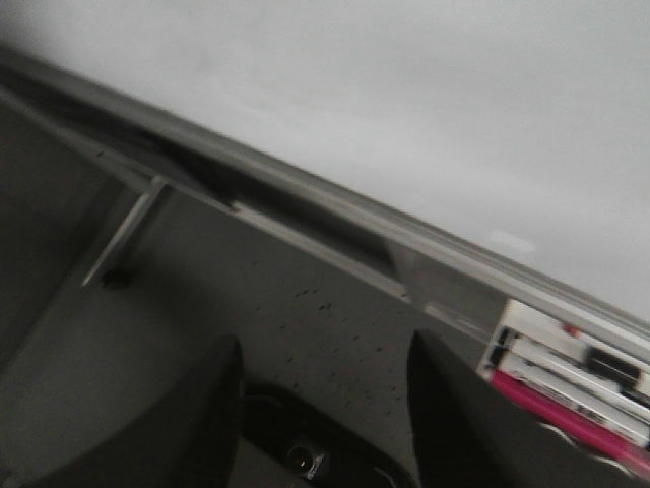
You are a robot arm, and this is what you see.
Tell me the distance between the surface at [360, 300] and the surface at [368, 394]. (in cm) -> My estimate is 20.0 centimetres.
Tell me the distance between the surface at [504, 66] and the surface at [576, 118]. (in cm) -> My estimate is 3.3 centimetres.
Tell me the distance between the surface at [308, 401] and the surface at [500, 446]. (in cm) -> My estimate is 105.0 centimetres.
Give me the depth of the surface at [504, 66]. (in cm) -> 19.0 centimetres.
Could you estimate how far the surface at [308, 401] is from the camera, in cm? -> It's roughly 106.5 centimetres from the lens.
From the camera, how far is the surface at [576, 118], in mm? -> About 186 millimetres from the camera.
